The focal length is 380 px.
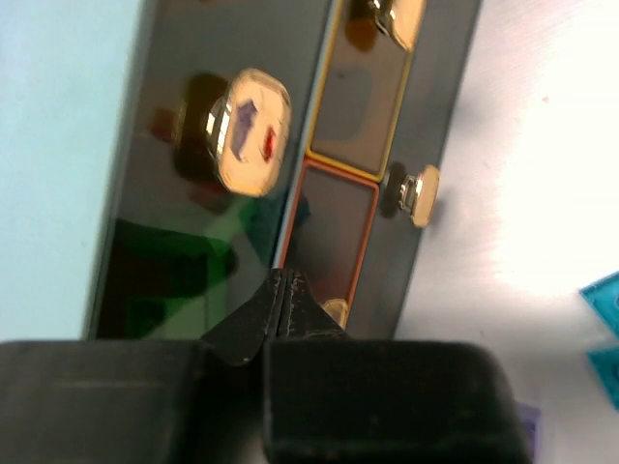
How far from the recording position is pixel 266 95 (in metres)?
0.123

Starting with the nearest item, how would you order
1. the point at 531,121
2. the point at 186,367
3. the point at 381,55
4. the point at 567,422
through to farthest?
the point at 186,367, the point at 381,55, the point at 567,422, the point at 531,121

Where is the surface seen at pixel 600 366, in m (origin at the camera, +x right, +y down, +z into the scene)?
(0.159, 0.070, 0.200)

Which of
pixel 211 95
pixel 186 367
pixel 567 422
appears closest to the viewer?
pixel 186 367

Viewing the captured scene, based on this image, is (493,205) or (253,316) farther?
(493,205)

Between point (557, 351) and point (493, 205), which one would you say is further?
point (493, 205)

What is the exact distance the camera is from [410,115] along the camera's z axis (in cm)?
22.9

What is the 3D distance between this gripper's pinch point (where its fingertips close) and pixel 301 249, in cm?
3.2

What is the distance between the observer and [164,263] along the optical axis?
0.125 meters

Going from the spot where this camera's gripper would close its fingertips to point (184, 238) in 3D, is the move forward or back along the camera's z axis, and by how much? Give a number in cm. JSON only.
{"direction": "back", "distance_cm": 2.1}

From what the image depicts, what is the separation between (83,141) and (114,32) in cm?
3.4

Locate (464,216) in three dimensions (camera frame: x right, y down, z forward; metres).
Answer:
(0.116, -0.014, 0.269)

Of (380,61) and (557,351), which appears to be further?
(557,351)

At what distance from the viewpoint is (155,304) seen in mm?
126

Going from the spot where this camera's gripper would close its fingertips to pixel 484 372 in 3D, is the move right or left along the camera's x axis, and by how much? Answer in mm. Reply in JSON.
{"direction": "right", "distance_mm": 21}

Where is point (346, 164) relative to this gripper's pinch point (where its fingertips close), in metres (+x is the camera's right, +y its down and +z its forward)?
(0.028, -0.052, 0.040)

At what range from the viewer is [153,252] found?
4.76 inches

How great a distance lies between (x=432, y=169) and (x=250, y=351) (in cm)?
20.2

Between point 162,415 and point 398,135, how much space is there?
0.713 ft

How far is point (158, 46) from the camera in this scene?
4.16 inches

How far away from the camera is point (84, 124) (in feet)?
0.393

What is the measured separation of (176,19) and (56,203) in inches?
2.93

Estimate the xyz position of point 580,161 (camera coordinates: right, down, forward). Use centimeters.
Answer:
(17.0, -4.5, 22.9)

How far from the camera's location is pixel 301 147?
0.528ft

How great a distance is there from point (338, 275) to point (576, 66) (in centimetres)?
19.9

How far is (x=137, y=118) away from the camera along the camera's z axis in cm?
10.7

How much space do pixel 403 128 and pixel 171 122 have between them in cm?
15.3
